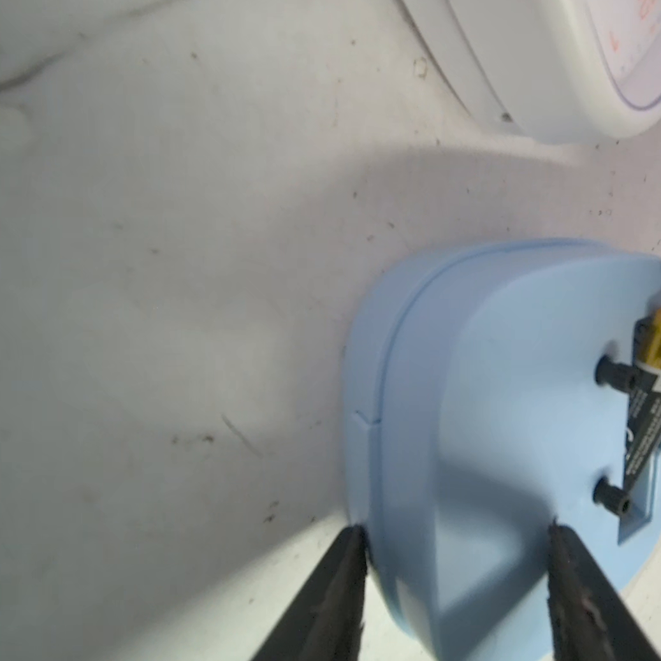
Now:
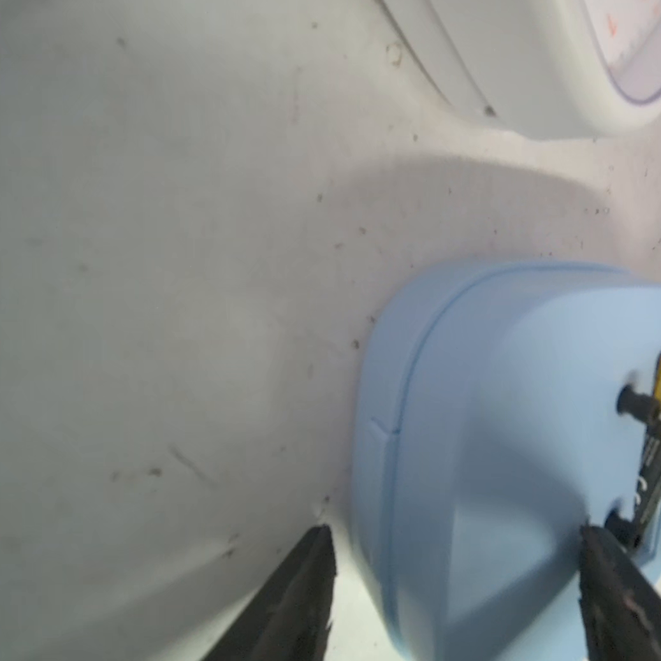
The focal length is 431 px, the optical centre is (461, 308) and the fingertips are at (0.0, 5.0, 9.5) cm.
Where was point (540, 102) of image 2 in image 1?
[553, 107]
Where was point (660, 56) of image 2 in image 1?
[657, 69]
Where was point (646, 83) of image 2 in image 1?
[646, 92]
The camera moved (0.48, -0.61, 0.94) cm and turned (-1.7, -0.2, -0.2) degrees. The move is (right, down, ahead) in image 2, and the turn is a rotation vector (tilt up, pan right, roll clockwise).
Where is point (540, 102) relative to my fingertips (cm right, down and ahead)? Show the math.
Match in image 1: (553, 107)
Lens distortion: small
Corrected for the turn = (553, 107) rotated by (1.7, 0.2, 0.2) degrees = (557, 91)
Parallax in x = 557 - 540 = 17 px
Pixels from centre = 557 - 461 = 96 px
Depth = (focal length * move right - pixels from centre * move ahead) / parallax = (431 * 0.48 - 96 * 0.94) / 17 = (206.88 - 90.24) / 17 = 116.64 / 17 = 6.9 cm
Right of the camera: about 1.3 cm
Down from the camera: about -3.1 cm
From the fingertips = (right, down, depth) - fingertips = (1.3, -3.1, 6.9) - (0.0, 5.0, 9.5) = (1.3, -8.1, -2.6) cm
Between the fingers? no
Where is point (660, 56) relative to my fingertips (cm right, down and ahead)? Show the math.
Match in image 1: (657, 69)
Lens distortion: small
Corrected for the turn = (657, 69) rotated by (1.7, 0.2, 0.2) degrees = (663, 52)
Parallax in y = 52 - 56 = -4 px, too small to triangulate
Estimated depth: about 8.7 cm
Right of the camera: about 4.0 cm
Down from the camera: about -4.8 cm
From the fingertips = (right, down, depth) - fingertips = (4.0, -4.8, 8.7) - (0.0, 5.0, 9.5) = (4.0, -9.8, -0.8) cm
Between the fingers? no
